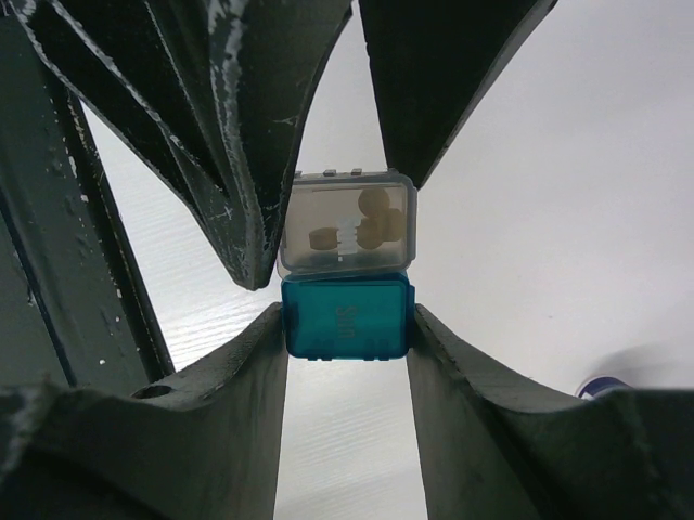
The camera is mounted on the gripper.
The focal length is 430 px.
What's the distance from my viewpoint to point (390, 424)? (Unit: metres) Number only.
=> 0.365
Compute the depth of point (303, 82) in camera coordinates. (Unit: metres) Number only.
=> 0.071
Checking: how far is point (650, 202) from my camera right now? (Unit: metres) Number only.
=> 0.352
Tell me whether point (419, 354) is closer to the camera than point (670, 261).
=> Yep
Point (401, 252) — depth? (Unit: metres) Number only.
=> 0.123
